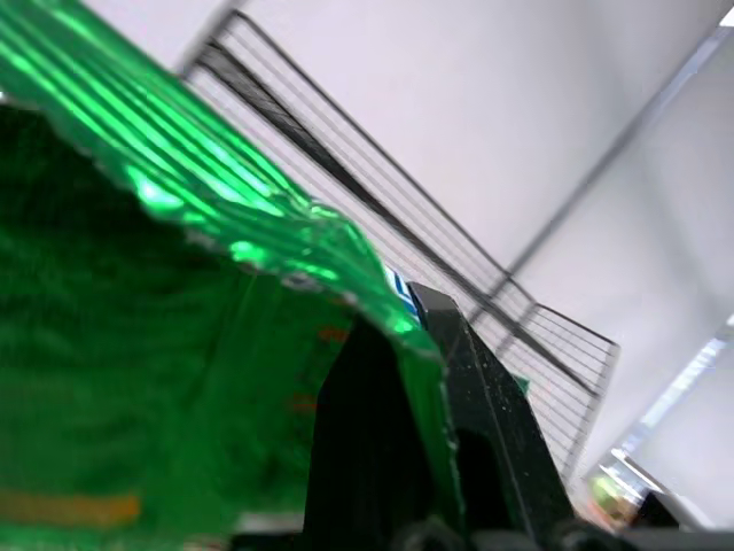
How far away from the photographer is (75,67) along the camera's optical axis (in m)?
0.08

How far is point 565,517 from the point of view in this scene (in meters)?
0.06

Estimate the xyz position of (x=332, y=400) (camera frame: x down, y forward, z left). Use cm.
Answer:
(2.0, 7.4, 0.5)

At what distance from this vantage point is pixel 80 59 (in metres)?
0.08

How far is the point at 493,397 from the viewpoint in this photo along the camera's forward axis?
7.1cm

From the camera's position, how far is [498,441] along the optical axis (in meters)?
0.07

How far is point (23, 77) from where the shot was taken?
79 mm

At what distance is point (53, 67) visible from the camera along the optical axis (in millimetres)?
80

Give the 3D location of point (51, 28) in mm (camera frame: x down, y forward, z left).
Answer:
(-46, 84, 59)

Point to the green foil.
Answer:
(139,380)

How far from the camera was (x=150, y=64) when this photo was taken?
0.09 metres
